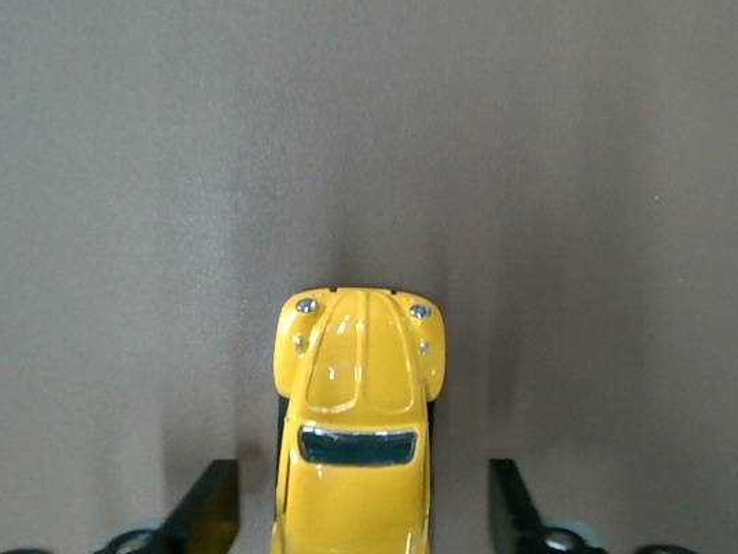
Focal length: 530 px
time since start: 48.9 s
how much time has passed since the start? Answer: 48.9 seconds
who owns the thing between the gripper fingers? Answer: i can't tell who owns it from a photo.
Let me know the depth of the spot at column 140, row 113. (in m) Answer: I'd say 0.161 m.
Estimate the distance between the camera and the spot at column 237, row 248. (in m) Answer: It's about 0.163 m away.
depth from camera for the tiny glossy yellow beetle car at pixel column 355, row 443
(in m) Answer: Depth: 0.136 m.
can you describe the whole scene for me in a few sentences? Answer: a shiny yellow toy car with a dark windshield sits on a plain grey-brown surface, with its back end cut off by the bottom of the photo. black gripper fingers are visible on either side of it near the bottom edge. the rest of the surface is empty apart from soft shadows and reflections.
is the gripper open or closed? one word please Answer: open
